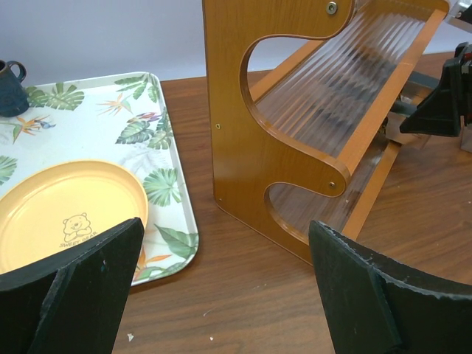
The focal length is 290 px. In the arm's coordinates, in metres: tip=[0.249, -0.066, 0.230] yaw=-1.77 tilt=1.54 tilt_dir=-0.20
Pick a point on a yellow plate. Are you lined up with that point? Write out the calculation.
Yellow plate: at (71, 202)
Going straight down, the gripper lands at: (228, 329)
Offset right in the image: about -0.222 m
Offset up in the image: about 0.155 m
Image right, in the arm's axes = (cos(yaw), sin(yaw)) = (cos(-1.77), sin(-1.77)) = (-0.198, -0.980)
Image up, in the arm's axes = (-sin(yaw), cos(yaw)) = (0.980, -0.198)
Move = offset right * image right + offset up * image up = -0.222 * (-0.198, -0.980) + 0.155 * (0.980, -0.198) = (0.196, 0.187) m
Target = tip + move = (0.249, -0.066) + (0.196, 0.187) = (0.445, 0.121) m
Length of the move = sqrt(0.196^2 + 0.187^2) = 0.271 m
Lined up (within 0.02 m)? 0.271 >= 0.02, so no
